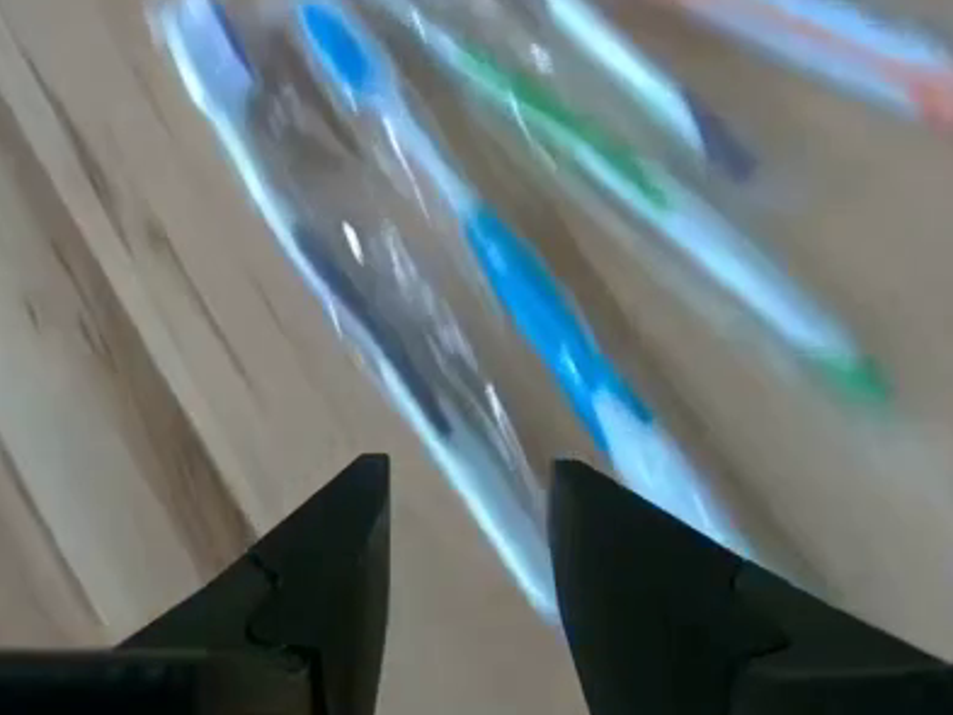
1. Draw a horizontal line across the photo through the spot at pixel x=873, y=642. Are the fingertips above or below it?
above
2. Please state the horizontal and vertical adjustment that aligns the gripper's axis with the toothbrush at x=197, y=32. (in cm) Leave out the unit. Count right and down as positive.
-6.4, -6.8
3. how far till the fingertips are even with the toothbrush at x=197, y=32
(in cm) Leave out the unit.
12.0
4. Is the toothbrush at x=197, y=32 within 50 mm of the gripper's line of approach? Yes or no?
no
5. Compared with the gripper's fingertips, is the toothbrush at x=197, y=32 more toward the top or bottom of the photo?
top
